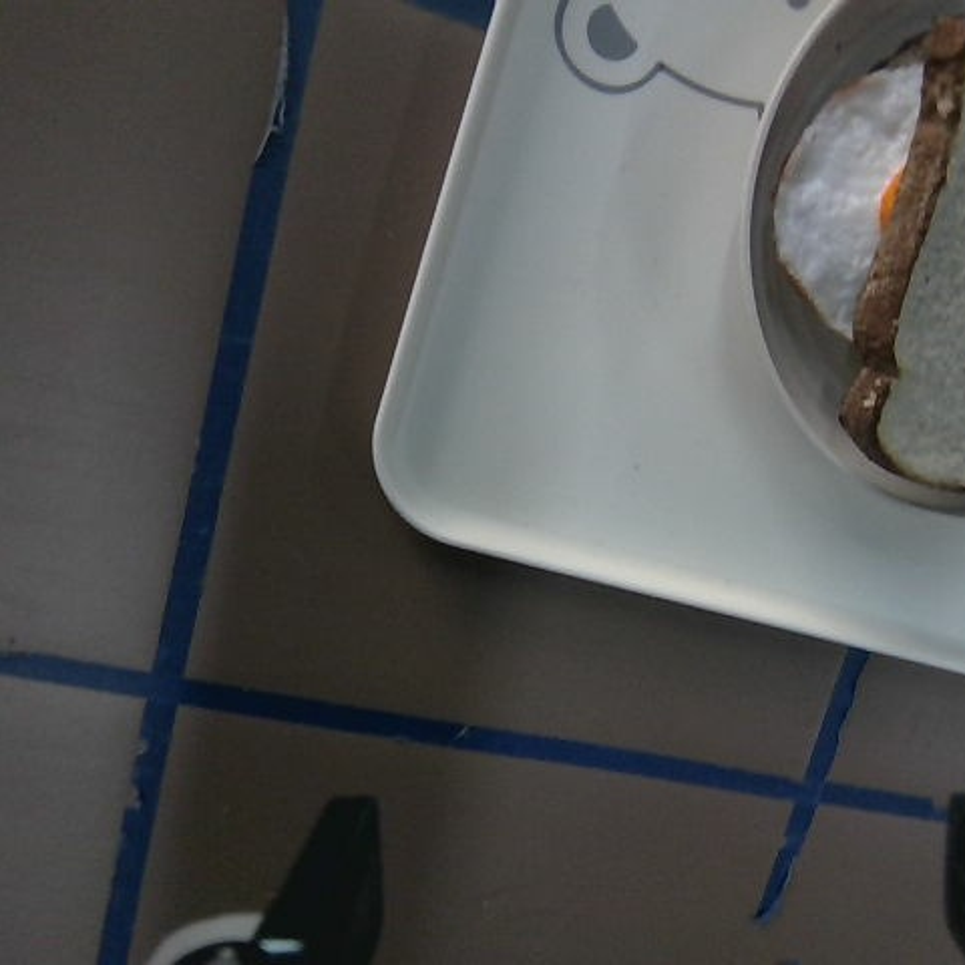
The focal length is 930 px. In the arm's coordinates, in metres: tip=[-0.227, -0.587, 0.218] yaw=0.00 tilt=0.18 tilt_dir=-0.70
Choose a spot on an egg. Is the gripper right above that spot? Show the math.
Egg: at (839, 185)
Going straight down, the gripper lands at: (545, 529)
Error right in the image: about 0.095 m
Error up in the image: about 0.120 m
Image right, in the arm's axes = (cos(yaw), sin(yaw)) = (cos(0.00), sin(0.00)) = (1.000, 0.000)
Image up, in the arm's axes = (-sin(yaw), cos(yaw)) = (0.000, 1.000)
Move = error right * image right + error up * image up = 0.095 * (1.000, 0.000) + 0.120 * (0.000, 1.000) = (0.095, 0.120) m
Goal = tip + move = (-0.227, -0.587) + (0.095, 0.120) = (-0.132, -0.467) m
Distance to move = sqrt(0.095^2 + 0.120^2) = 0.153 m
Lined up (within 0.02 m)? 0.153 >= 0.02, so no
